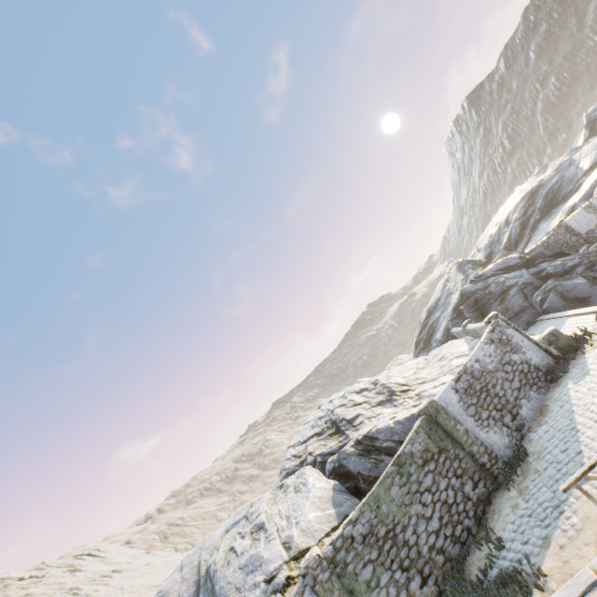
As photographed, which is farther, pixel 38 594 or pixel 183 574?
pixel 38 594

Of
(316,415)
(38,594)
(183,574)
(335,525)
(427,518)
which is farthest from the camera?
(38,594)

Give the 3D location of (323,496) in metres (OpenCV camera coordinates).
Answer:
(1.00, 8.04, 12.11)

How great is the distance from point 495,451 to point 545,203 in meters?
27.3

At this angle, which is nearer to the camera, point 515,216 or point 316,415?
point 316,415

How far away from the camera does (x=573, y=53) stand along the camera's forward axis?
247ft

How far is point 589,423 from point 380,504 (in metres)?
6.61

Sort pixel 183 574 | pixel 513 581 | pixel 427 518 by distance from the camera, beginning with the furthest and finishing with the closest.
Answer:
1. pixel 183 574
2. pixel 427 518
3. pixel 513 581

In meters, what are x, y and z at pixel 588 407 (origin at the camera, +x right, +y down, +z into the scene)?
(9.03, 3.39, 9.30)

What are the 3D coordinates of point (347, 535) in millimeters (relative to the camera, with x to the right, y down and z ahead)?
(1447, 7015, 8820)

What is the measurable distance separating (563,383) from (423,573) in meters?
8.51

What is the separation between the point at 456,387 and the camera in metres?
11.7

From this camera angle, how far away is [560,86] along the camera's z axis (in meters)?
77.9

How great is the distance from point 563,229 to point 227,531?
26177 millimetres

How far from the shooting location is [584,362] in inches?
448

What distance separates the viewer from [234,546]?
11.5 m

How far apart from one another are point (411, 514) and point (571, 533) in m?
3.95

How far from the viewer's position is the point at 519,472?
965 cm

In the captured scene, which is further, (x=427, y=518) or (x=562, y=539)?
(x=427, y=518)

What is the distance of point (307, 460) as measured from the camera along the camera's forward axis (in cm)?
1703

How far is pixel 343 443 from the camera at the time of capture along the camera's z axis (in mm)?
16422

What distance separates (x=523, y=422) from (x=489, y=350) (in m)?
2.90

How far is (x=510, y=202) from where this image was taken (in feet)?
108
